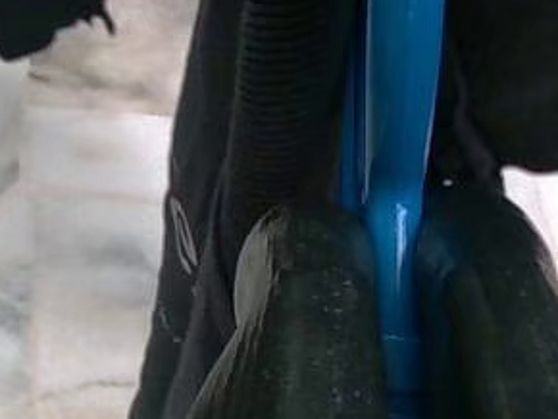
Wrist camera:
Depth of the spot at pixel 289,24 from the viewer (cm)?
9.8 cm.
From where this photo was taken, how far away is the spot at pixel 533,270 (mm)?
74 mm.
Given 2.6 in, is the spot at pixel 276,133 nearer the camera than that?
No.
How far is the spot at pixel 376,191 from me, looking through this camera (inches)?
3.6 in.
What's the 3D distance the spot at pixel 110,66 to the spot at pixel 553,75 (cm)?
95.8 cm.
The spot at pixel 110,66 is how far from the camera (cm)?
102.5 cm.
